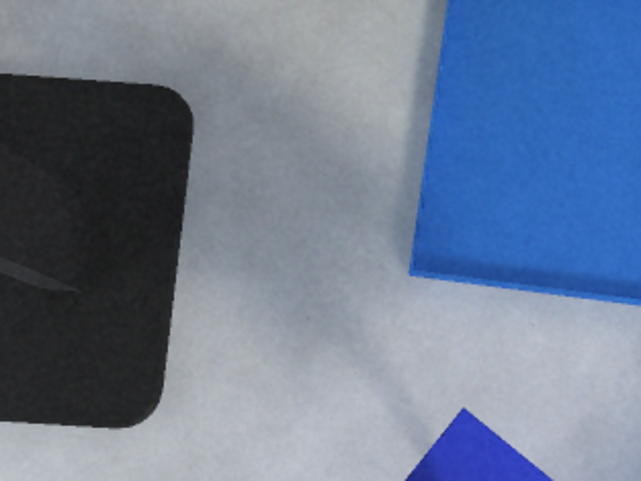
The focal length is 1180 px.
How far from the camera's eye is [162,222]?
768 millimetres

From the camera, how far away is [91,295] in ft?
2.508

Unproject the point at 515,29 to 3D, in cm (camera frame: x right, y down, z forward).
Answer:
(12.9, -14.1, 77.2)

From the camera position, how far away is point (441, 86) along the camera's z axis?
770mm

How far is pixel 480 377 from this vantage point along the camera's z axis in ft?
2.422

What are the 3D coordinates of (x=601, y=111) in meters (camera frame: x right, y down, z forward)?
(0.184, -0.085, 0.756)

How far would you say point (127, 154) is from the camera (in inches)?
30.63

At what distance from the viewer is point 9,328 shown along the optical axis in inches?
30.18

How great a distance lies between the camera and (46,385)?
758mm

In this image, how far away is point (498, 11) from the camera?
2.543 feet

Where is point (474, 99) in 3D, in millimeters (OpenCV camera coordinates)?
(101, -93, 767)

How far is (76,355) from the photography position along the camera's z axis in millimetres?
759
